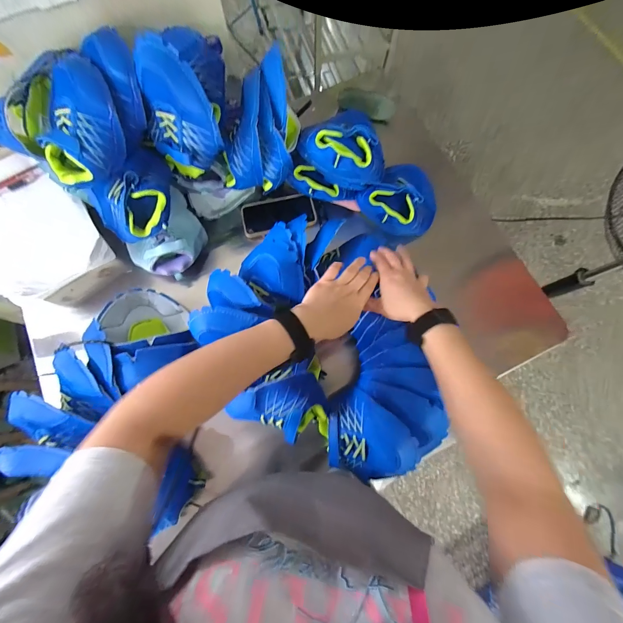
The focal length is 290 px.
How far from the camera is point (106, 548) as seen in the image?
18.9 cm

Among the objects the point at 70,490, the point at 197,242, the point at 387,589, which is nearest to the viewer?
the point at 387,589

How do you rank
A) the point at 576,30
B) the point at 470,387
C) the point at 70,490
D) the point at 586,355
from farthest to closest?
the point at 576,30 > the point at 586,355 > the point at 470,387 > the point at 70,490

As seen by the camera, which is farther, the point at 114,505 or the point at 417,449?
the point at 417,449

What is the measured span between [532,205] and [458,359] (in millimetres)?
1700

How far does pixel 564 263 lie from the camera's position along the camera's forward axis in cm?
147.9

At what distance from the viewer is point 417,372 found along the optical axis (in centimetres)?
46.8

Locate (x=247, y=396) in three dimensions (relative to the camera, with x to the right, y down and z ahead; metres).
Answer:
(-0.098, 0.129, 0.439)

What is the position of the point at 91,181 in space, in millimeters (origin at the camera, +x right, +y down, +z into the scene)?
(-355, -210, 467)

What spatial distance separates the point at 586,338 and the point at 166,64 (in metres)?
1.80

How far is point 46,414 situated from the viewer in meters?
0.45

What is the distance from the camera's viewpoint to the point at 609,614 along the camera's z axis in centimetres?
18.2

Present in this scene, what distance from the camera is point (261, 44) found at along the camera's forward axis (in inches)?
72.41

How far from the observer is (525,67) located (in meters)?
1.61

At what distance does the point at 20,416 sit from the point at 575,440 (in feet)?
5.88

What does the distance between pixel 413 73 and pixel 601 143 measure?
114.0cm

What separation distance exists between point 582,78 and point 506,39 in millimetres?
477

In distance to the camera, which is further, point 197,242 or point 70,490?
point 197,242

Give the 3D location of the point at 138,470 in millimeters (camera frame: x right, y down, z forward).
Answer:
(-137, 126, 228)

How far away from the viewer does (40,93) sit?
472 mm

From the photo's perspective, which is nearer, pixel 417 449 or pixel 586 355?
pixel 417 449

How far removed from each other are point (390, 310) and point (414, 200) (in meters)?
0.30

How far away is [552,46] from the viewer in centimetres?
158.4
